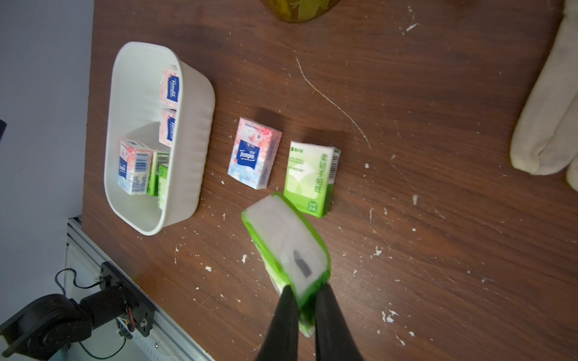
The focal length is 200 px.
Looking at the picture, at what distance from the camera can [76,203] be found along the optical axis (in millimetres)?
566

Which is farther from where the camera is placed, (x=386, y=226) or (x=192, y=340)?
(x=192, y=340)

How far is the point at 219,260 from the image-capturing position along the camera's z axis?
0.319 metres

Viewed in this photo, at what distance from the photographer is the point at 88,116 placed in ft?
1.558

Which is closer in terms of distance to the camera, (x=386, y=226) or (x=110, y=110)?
(x=386, y=226)

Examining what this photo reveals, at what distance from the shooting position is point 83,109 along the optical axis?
1.726 feet

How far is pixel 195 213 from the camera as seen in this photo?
34.0 centimetres

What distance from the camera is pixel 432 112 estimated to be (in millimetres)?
196

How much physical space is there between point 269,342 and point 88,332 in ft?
1.853

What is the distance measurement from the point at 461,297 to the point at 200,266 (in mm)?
350

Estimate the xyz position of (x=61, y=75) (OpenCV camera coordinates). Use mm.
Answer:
(-564, -235, 484)

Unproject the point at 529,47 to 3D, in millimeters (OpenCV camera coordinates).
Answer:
(192, -104, 166)

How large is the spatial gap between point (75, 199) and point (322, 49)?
29.43 inches

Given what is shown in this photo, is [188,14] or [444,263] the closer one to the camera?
[444,263]

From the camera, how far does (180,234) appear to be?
1.168 feet

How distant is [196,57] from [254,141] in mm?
190

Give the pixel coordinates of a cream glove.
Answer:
(547,125)

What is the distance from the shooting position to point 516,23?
0.552ft
